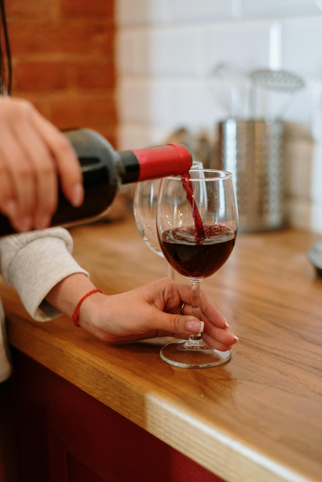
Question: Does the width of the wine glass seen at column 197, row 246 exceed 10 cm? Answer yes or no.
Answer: No

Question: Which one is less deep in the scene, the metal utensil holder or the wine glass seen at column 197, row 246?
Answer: The wine glass, I think.

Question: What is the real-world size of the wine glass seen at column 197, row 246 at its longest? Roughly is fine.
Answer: Probably 18 cm.

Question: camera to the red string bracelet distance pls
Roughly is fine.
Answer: About 79 cm from the camera.

